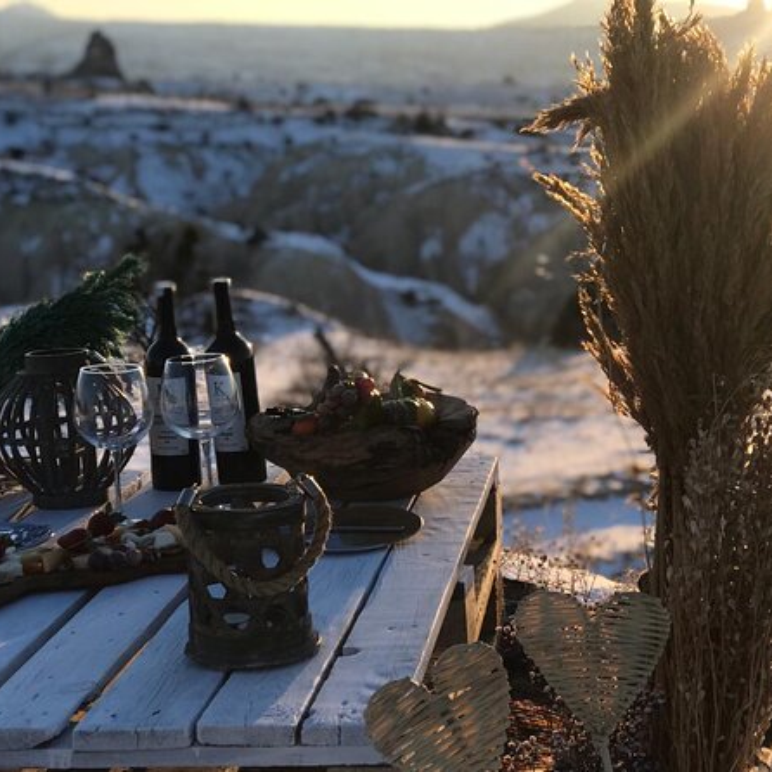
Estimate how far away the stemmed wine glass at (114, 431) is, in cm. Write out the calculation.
Endpoints: (117, 362), (117, 512)
Physical size ≈ 34.4 cm
Size in the image = 512 - 362 = 150 px
Focal length ≈ 1300 px
Depth = focal length · physical size / size in the image = 1300 · 34.4 / 150 = 298.1 cm
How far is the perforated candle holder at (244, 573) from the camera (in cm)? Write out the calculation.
Endpoints: (252, 483), (252, 670)
Physical size ≈ 33.9 cm
Size in the image = 670 - 483 = 187 px
Depth = focal length · physical size / size in the image = 1300 · 33.9 / 187 = 235.7 cm
